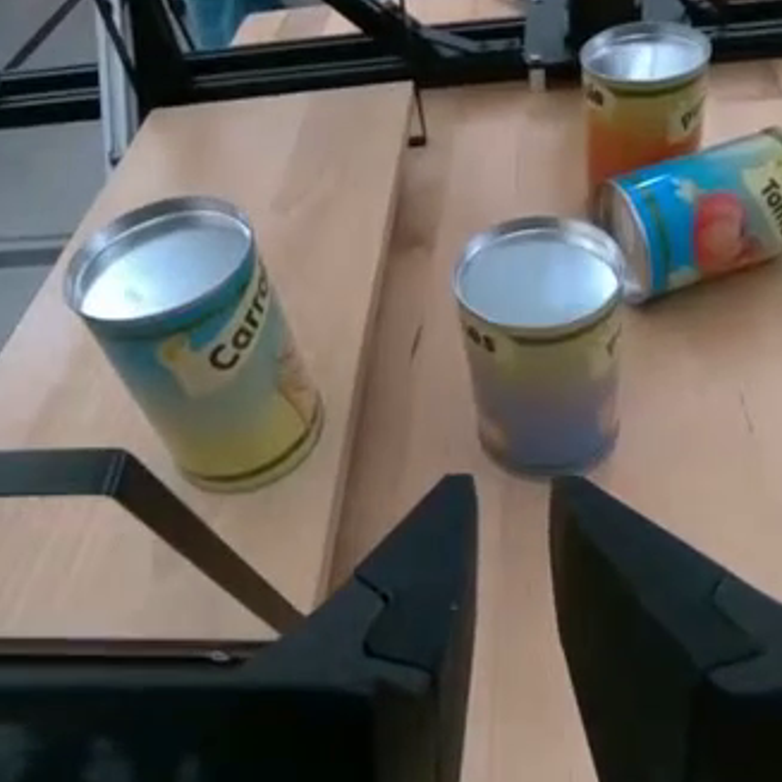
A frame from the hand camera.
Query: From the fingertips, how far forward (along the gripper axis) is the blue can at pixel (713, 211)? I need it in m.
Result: About 0.292 m
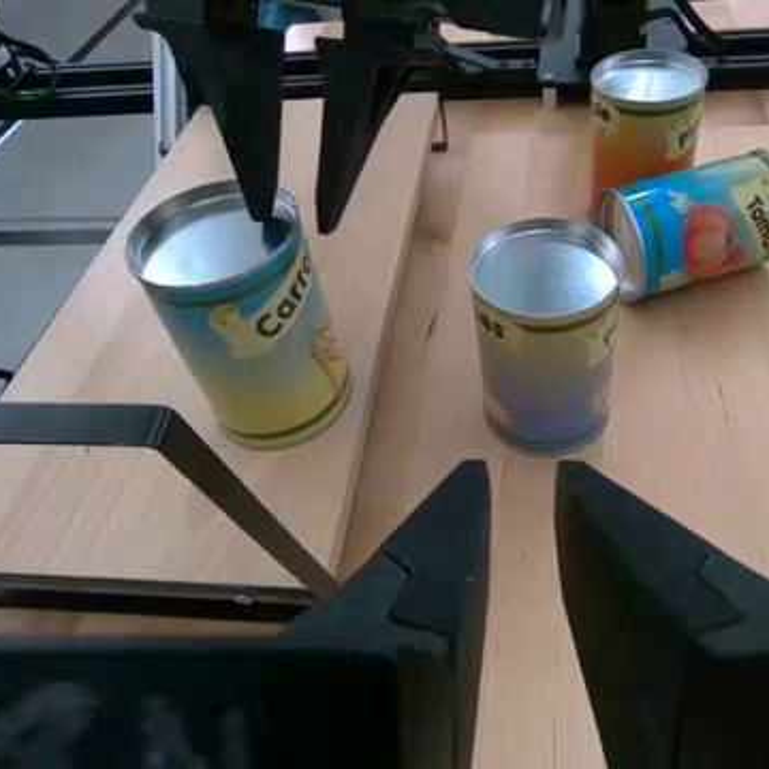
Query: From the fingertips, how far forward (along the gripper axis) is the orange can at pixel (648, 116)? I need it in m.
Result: About 0.324 m
